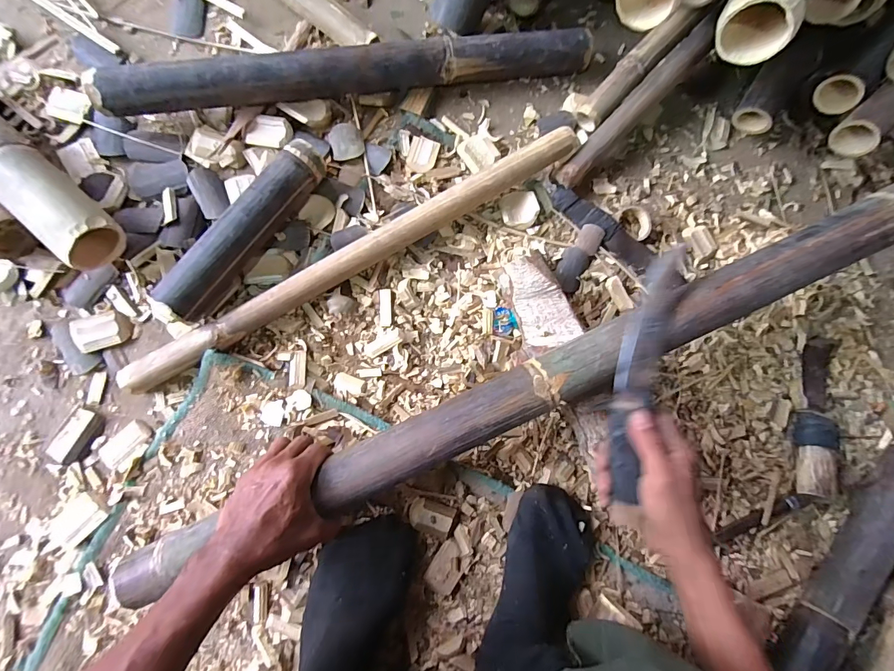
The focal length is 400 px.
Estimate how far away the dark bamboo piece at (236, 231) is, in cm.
50.0
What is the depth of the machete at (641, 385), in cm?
41.7
